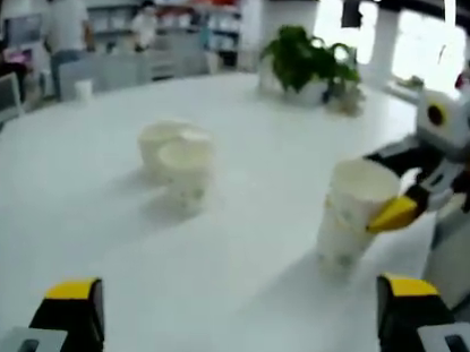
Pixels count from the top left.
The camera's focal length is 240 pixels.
Name the side of the plant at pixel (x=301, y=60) where the white paper cup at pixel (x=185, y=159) is, left or right.
=> left
If you moved straight from the lens to each object at the same pace, which trip, to the plant or the white paper cup, would be quicker?
=> the white paper cup
If a card slides sideways across the lens and the plant is still visible after the white paper cup is hidden, which side did the card come from, right or left?
=> left
Relative to the plant, does the white paper cup belong to the background or the foreground of the shot?
=> the foreground
